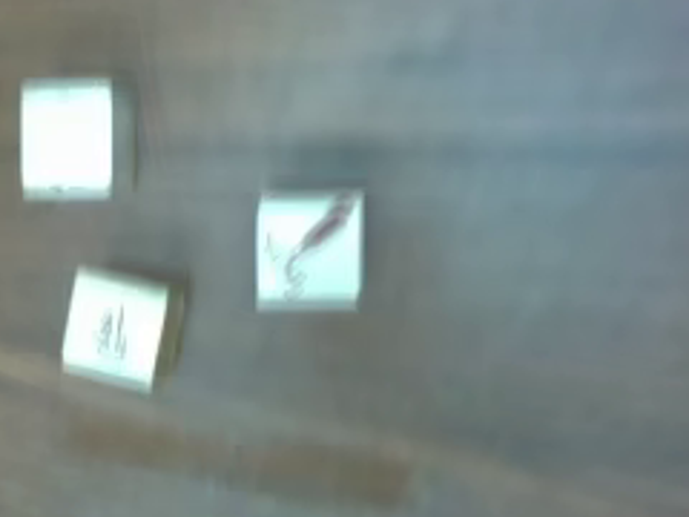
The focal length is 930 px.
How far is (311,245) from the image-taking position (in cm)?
28.1

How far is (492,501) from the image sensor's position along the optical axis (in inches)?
12.27

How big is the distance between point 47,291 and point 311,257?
9.9 cm

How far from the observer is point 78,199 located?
1.023ft

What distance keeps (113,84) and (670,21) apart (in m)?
0.17

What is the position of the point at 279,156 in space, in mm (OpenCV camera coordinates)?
(-22, -33, 310)

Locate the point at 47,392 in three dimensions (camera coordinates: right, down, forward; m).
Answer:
(-0.104, 0.047, 0.315)

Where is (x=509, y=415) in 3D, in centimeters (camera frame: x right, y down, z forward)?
(5.0, 5.0, 31.1)

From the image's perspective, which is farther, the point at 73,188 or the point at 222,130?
the point at 222,130

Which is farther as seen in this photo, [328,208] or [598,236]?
[598,236]

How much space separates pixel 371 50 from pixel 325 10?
0.02 m

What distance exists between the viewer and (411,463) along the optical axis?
0.31 meters

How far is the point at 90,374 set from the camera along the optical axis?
314 mm

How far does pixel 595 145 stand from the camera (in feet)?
1.01

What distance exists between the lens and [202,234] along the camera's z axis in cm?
31.1

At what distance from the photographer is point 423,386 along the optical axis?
311mm

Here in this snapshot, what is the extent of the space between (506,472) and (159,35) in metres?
0.18

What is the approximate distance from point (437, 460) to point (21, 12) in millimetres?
206

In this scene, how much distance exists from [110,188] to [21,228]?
0.117 feet

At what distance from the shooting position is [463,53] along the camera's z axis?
1.011 feet

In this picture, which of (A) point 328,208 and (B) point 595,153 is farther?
(B) point 595,153
